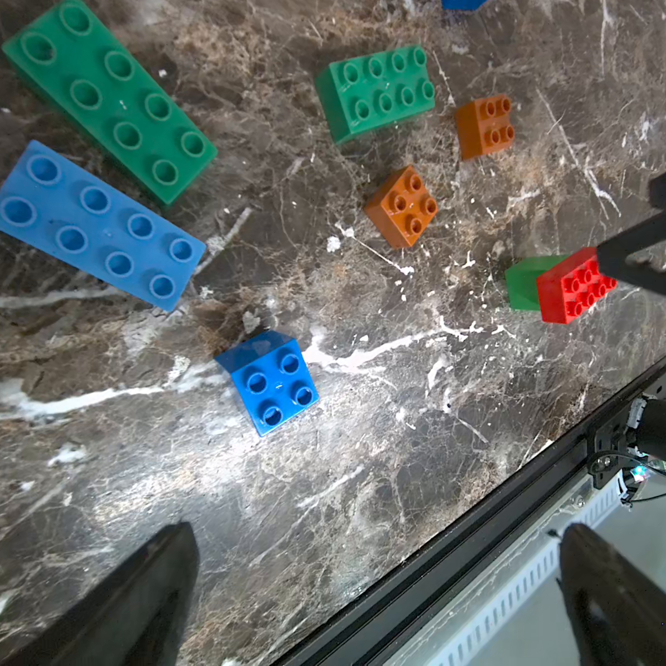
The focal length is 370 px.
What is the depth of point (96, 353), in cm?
16.2
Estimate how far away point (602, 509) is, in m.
0.436
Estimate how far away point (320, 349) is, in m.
0.220
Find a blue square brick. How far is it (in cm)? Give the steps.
Location: (272, 381)
Endpoints: (240, 396), (304, 359)
Span in the image = √((304 - 240)² + (396 - 359)²) = 74 px
Actual span ≈ 3.1 cm
Depth = focal length · actual span / span in the image = 370 · 3.1 / 74 = 15.5 cm
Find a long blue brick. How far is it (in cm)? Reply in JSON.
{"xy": [94, 228], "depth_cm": 14.1}
